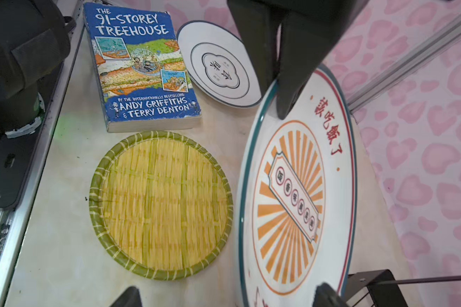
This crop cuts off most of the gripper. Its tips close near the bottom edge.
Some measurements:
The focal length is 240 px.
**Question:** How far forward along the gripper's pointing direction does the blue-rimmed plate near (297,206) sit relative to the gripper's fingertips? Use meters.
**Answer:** 0.090 m

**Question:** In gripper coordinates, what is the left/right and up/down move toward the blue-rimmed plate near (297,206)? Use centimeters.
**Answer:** 5.8 cm to the right, then 2.4 cm down

